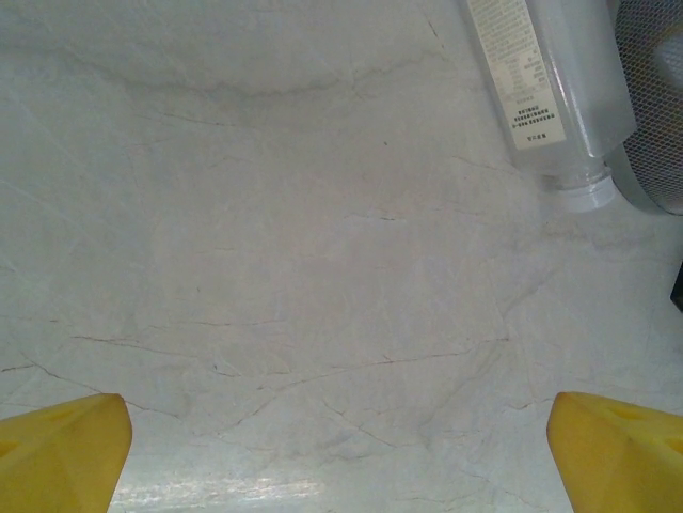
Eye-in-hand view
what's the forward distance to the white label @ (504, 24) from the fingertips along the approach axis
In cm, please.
The white label @ (504, 24): 19.3 centimetres.

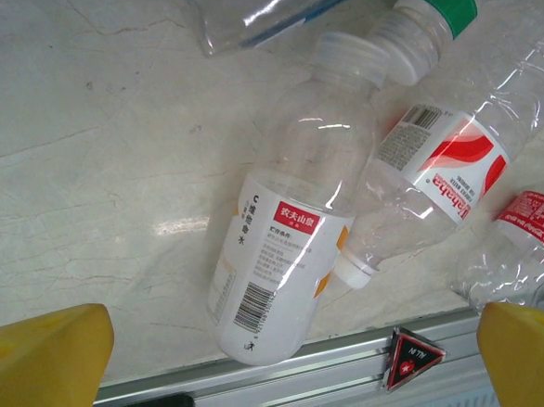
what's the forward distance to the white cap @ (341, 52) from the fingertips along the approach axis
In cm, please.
The white cap @ (341, 52): 12.5 centimetres.

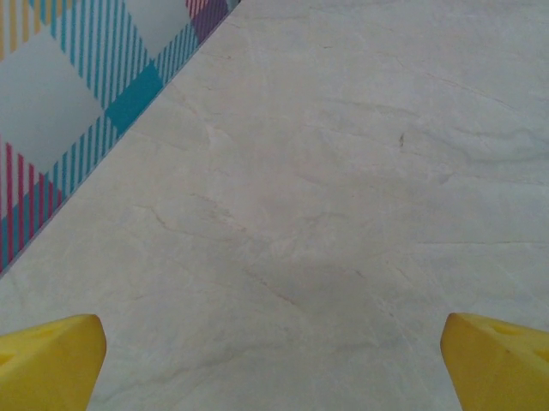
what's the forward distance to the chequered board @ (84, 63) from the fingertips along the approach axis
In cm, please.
The chequered board @ (84, 63): 26.3 centimetres.

